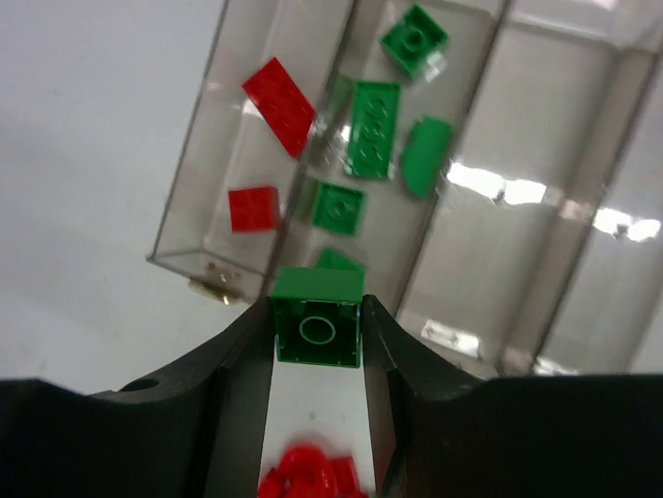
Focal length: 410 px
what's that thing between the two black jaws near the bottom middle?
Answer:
a green lego brick
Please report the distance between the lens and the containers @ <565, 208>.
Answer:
The camera is 0.268 m from the containers @ <565, 208>.
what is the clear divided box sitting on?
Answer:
it's sitting on a plain white surface.
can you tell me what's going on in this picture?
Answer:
a black gripper is holding a green lego brick near a clear divided box on a white surface. the box has red bricks in one compartment and green bricks in the next, while the compartments to the right look empty. a few blurry red pieces are outside the box near the bottom.
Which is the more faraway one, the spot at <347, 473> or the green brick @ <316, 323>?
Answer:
The spot at <347, 473> is more distant.
